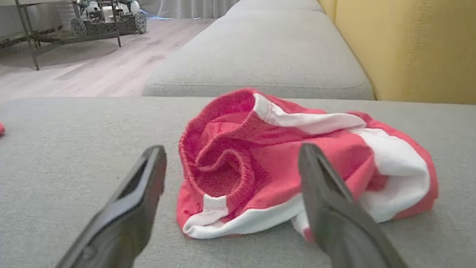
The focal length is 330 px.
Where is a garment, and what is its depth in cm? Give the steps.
Position in the image: (241, 140)
Opposite edges: (182, 164), (431, 160)
Apparent span = √((431 − 182)² + (164 − 160)²) = 249 px
Real span ≈ 21.2 cm
Distance from the camera = focal length × real span / apparent span = 330 × 21.2 / 249 = 28.1 cm
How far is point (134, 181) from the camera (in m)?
0.096
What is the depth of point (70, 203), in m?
0.331
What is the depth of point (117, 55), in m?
2.497
